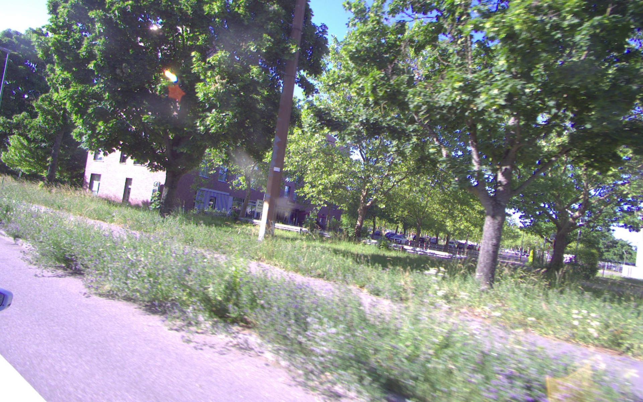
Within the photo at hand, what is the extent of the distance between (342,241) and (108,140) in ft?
46.8

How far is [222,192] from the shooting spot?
45231 millimetres

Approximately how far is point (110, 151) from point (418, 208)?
26709 mm

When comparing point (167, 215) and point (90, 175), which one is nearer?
point (167, 215)

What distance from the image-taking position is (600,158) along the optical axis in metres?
7.23

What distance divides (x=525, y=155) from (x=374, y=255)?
12014 mm

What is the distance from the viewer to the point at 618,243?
261 ft

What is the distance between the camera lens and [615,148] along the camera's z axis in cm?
641

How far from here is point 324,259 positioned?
825 cm

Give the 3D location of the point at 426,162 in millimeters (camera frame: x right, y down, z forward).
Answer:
(3433, -1515, 10917)

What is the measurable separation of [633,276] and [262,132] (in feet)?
170

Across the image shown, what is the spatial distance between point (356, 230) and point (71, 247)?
60.9 ft

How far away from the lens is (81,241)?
5406 millimetres

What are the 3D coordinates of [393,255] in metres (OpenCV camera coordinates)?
(4.15, 2.57, 19.55)

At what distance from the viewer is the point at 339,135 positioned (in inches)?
311

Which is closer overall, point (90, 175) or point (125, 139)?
point (125, 139)

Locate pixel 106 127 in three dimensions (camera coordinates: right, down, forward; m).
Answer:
(-6.84, -2.50, 10.44)

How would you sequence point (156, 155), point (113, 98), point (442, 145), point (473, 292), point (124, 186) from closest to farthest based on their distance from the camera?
1. point (473, 292)
2. point (442, 145)
3. point (113, 98)
4. point (156, 155)
5. point (124, 186)

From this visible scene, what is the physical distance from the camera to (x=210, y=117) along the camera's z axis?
9334 millimetres

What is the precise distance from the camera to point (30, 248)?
253 inches

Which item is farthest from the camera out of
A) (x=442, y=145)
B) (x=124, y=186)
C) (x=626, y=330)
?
(x=124, y=186)

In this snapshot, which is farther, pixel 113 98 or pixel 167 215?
pixel 167 215

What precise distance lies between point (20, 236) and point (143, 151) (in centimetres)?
683
